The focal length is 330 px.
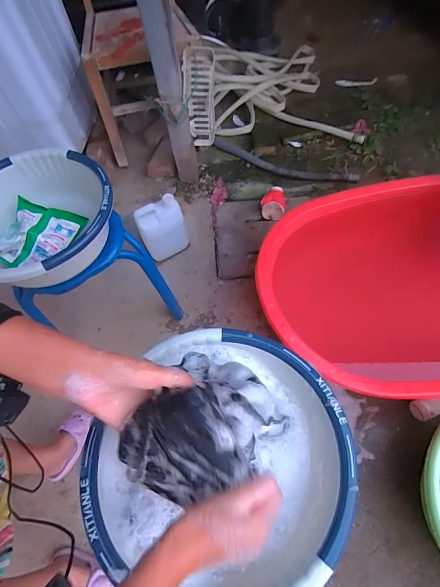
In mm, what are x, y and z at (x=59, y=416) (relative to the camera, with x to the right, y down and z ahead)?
(-533, 406, 1091)

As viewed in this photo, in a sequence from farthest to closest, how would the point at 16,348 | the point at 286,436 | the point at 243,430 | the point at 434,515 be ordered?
the point at 434,515, the point at 286,436, the point at 243,430, the point at 16,348

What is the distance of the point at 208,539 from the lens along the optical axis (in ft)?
0.936

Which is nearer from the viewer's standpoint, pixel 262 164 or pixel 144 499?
pixel 144 499

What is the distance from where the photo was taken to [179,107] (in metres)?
1.115

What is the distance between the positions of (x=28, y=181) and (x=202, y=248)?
63.6cm

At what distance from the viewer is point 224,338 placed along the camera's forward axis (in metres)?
0.521

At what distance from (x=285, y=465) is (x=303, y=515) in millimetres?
65

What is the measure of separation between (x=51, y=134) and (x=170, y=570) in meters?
1.364

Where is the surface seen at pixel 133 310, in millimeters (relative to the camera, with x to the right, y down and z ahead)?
(-311, 62, 1187)

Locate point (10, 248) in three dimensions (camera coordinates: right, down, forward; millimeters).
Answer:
(-464, -100, 728)

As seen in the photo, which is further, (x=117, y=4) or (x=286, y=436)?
(x=117, y=4)

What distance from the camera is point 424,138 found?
1.390m

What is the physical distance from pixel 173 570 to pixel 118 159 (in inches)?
60.77

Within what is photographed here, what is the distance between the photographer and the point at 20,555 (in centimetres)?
83.6

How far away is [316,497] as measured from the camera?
458mm

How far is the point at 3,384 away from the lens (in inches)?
12.04

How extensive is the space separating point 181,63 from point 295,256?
0.727m

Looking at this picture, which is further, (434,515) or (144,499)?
(434,515)

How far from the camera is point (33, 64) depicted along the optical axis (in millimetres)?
1137

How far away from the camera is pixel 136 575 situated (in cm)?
26.7

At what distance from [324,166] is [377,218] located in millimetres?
411

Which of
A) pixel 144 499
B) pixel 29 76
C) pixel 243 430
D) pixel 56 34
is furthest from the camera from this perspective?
pixel 56 34
